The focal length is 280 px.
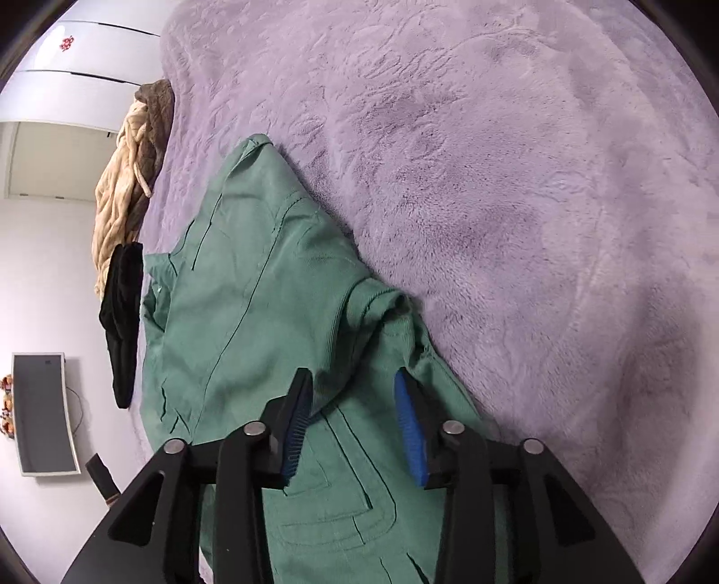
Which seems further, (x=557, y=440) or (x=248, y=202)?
(x=248, y=202)

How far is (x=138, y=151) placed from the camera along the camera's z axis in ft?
1.43

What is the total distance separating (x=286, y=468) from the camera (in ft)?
0.22

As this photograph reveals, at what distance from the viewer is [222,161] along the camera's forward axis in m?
0.26

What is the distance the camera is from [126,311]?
0.43 metres

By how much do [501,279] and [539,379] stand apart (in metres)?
0.04

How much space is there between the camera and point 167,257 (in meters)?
0.28

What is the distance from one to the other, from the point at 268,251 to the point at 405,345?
0.324 ft

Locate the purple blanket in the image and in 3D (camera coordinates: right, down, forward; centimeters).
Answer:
(517,179), at (6.6, -5.0, 8.8)

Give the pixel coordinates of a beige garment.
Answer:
(122, 188)

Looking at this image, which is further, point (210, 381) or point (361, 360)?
point (210, 381)

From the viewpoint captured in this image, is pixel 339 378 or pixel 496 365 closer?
pixel 496 365

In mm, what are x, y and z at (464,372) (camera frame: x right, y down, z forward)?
(45, 27, 102)

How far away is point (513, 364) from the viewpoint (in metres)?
0.09

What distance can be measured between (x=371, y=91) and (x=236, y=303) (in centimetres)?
17.0

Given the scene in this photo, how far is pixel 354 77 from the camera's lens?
143 millimetres

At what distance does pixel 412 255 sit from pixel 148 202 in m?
0.70

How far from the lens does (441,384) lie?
0.10 meters

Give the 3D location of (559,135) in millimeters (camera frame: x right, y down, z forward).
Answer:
(84, -68, 71)
